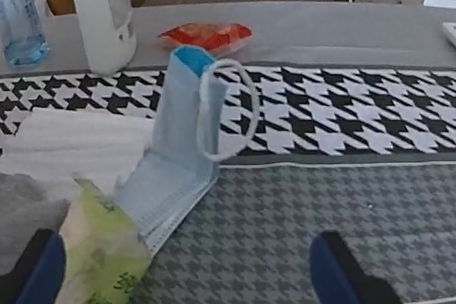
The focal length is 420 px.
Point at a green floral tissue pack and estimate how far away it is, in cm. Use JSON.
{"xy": [98, 269], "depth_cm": 17.1}
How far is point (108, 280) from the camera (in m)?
0.17
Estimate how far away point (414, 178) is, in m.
0.24
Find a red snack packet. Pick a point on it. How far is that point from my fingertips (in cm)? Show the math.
Where the fingertips would meet: pixel (190, 241), depth ~ 12.9 cm
Red snack packet: pixel (207, 35), depth ~ 37.4 cm
Forward = object depth - fingertip depth = 37.4 - 12.9 = 24.5 cm
Right of the fingertips ~ 1.8 cm
Down from the fingertips ~ -12.0 cm
Total distance = sqrt(forward**2 + right**2 + down**2) = sqrt(24.5**2 + 1.8**2 + (-12.0)**2) = 27.3 cm
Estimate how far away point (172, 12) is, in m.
0.49
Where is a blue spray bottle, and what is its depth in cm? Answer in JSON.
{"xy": [17, 18], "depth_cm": 38.8}
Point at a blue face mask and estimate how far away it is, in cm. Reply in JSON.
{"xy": [186, 134], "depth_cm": 23.0}
